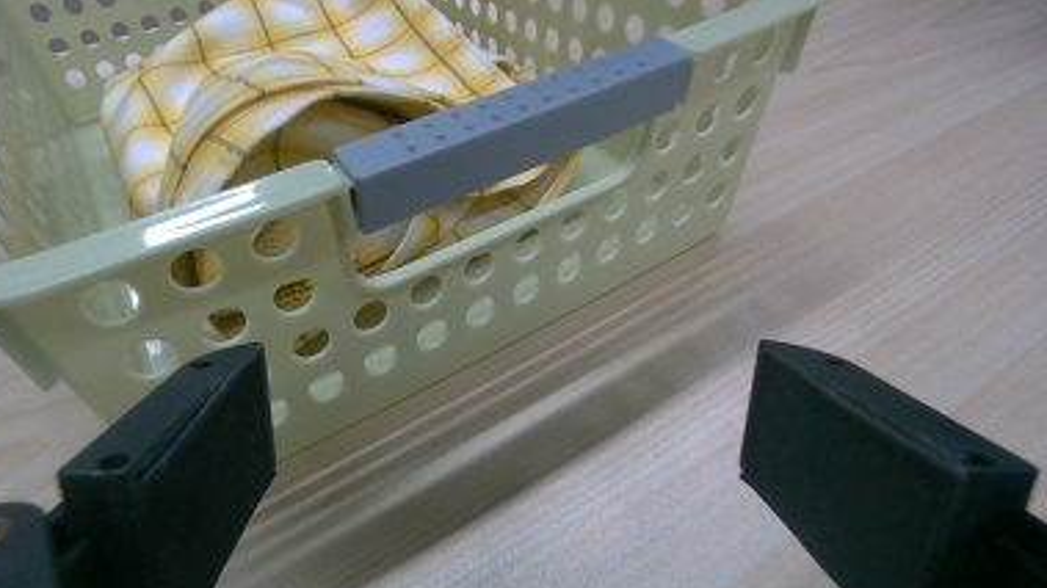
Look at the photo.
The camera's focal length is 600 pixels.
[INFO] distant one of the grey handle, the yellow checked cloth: The yellow checked cloth
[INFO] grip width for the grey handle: 15 mm
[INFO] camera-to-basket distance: 147 mm
